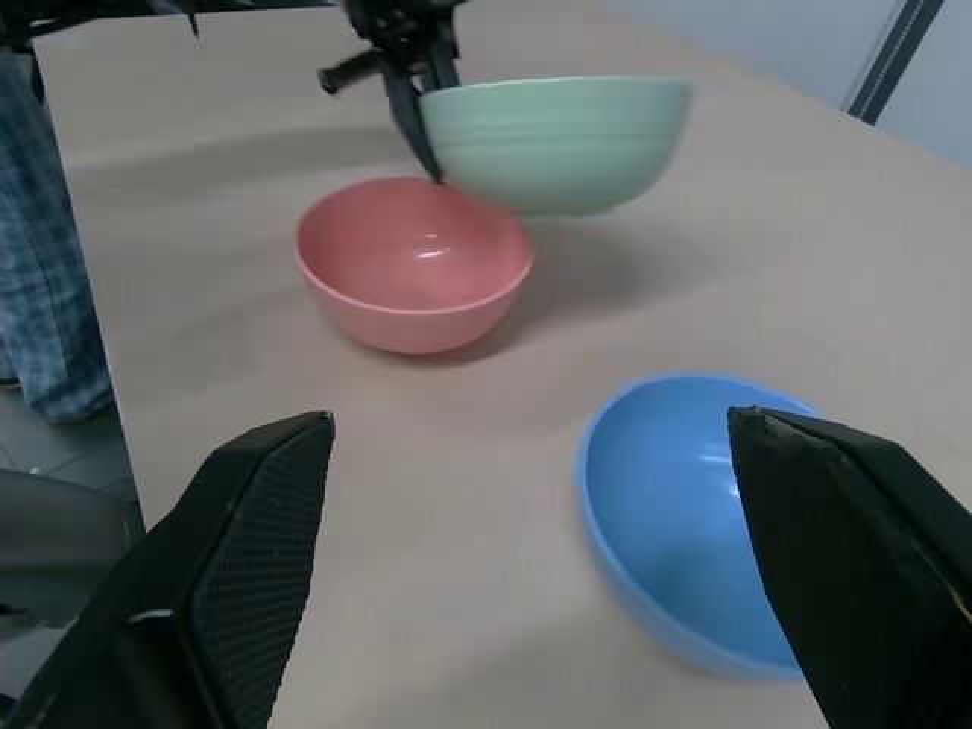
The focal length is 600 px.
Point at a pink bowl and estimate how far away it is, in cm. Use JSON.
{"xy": [413, 265], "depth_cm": 38.3}
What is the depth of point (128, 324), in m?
0.33
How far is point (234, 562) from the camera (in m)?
0.06
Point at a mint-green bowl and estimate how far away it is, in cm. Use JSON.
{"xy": [549, 145], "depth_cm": 26.3}
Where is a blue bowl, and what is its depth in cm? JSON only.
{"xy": [665, 527], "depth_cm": 25.6}
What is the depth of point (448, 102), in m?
0.28
